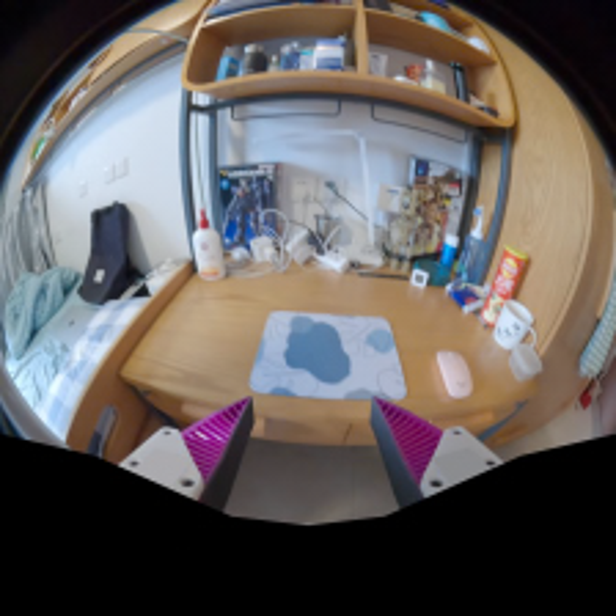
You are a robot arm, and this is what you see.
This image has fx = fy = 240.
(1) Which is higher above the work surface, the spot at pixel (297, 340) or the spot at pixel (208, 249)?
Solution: The spot at pixel (208, 249) is higher.
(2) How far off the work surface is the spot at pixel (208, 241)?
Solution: Its height is 12.0 centimetres.
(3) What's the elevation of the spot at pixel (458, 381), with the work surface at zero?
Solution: It's 2.1 centimetres up.
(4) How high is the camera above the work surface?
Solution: The camera is at 33.3 centimetres.
